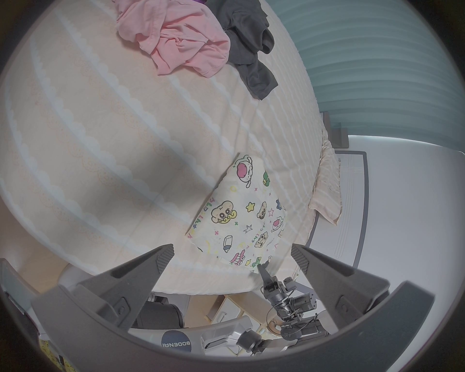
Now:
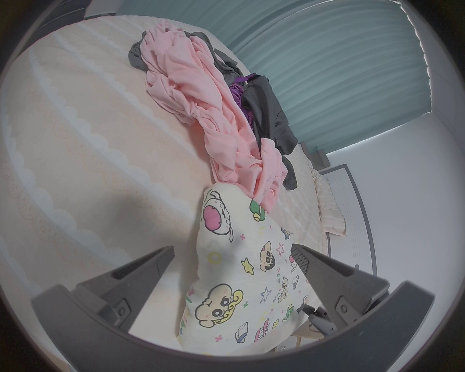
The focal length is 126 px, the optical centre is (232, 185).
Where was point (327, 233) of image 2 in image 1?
[316, 212]
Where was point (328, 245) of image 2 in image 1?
[313, 227]
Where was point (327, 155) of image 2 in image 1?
[349, 136]
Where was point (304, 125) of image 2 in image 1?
[331, 91]
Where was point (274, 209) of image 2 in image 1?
[202, 87]
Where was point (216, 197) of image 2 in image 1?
moved
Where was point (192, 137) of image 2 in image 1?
out of view
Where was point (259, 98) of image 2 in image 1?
out of view
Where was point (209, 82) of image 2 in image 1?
out of view
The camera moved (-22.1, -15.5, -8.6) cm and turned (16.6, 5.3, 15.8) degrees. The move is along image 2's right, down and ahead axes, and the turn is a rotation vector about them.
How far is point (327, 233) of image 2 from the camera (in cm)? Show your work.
Same point in image 1: (316, 212)
Lens distortion: too large to triangulate
Estimated depth ≈ 104.5 cm
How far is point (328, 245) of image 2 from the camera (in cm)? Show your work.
Same point in image 1: (313, 227)
Lens distortion: too large to triangulate
Estimated depth ≈ 98.1 cm
